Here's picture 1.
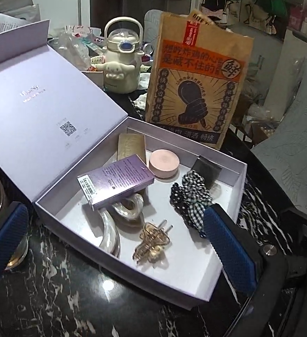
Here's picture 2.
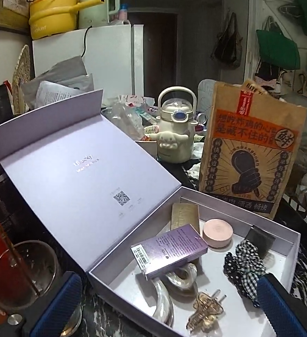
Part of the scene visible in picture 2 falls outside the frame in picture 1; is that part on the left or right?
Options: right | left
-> left
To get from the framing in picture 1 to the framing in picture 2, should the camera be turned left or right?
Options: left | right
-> left
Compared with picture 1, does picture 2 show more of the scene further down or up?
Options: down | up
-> up
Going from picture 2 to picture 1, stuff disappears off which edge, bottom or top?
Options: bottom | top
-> top
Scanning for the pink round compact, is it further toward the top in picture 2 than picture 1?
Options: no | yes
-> no
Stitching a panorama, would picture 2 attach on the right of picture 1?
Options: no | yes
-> no
